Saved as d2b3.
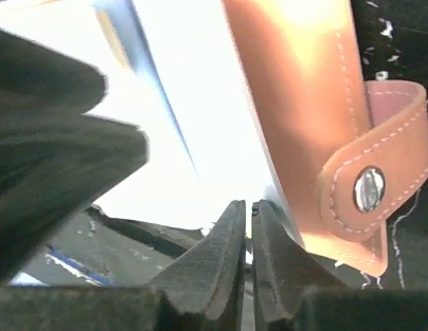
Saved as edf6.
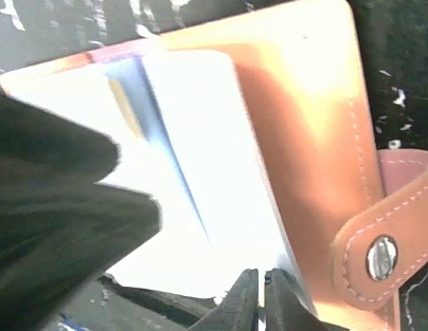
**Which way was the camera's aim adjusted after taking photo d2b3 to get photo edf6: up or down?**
Up.

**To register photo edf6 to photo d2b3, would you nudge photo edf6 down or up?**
Up.

